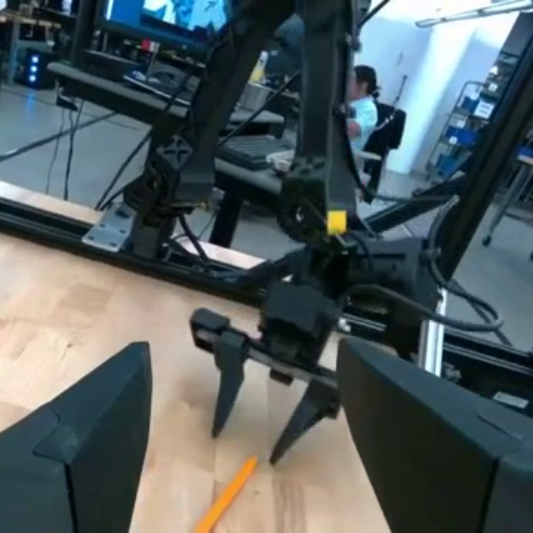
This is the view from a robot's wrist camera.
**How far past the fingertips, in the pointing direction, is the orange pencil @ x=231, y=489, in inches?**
Roughly 7.2 in

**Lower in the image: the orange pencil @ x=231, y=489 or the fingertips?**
The orange pencil @ x=231, y=489

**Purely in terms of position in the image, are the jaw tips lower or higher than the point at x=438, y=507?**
Higher

